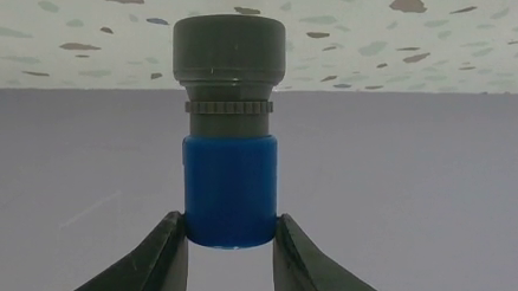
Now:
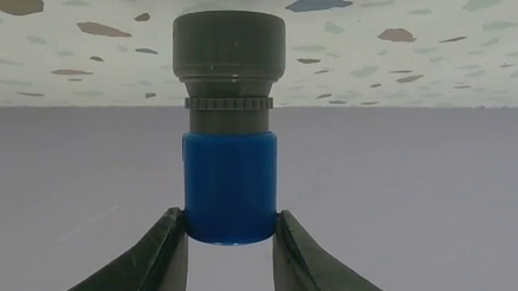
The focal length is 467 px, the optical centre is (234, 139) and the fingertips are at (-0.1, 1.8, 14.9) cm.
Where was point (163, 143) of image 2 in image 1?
[167, 129]
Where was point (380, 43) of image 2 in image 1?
[391, 13]
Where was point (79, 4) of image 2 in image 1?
out of view
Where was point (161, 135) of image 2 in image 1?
[165, 120]
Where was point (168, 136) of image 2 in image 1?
[172, 123]
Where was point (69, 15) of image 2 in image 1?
out of view
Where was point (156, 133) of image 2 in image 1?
[160, 117]
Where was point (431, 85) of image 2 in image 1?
[436, 66]
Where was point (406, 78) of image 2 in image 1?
[412, 57]
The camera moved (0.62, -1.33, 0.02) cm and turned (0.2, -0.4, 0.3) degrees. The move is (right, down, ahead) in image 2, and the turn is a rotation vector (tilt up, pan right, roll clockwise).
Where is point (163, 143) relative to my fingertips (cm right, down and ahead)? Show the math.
Same point in image 1: (167, 129)
Lens distortion: small, but there's too little parallax to triangulate reliably
Depth by eye ≈ 41.0 cm
Right of the camera = (x - centre x) × depth / focal length = (163 - 234) × 41.0 / 467 = -6.2 cm
Down from the camera = (y - centre y) × depth / focal length = (143 - 139) × 41.0 / 467 = 0.4 cm
From the fingertips = (right, down, depth) - fingertips = (-6.2, 0.4, 41.0) - (-0.1, 1.8, 14.9) = (-6.1, -1.4, 26.1) cm
Between the fingers? no
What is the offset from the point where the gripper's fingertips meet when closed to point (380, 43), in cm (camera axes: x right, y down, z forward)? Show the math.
Same point in image 1: (391, 13)
Lens distortion: small
Corrected for the turn = (391, 13) rotated by (-0.2, 0.4, -0.3) degrees = (394, 14)
Disparity in y = 14 - 43 = -29 px
Pixels from centre = 14 - 139 = -125 px
Depth = (focal length × move down - pixels from centre × move ahead) / disparity = (467 × (-1.33) - (-125) × 0.02) / (-29) = (-621.11 - (-2.5)) / (-29) = -618.61 / (-29) = 21.3 cm
Right of the camera = (x - centre x) × depth / focal length = (380 - 234) × 21.3 / 467 = 6.7 cm
Down from the camera = (y - centre y) × depth / focal length = (43 - 139) × 21.3 / 467 = -4.4 cm
From the fingertips = (right, down, depth) - fingertips = (6.7, -4.4, 21.3) - (-0.1, 1.8, 14.9) = (6.8, -6.2, 6.4) cm
Between the fingers? no
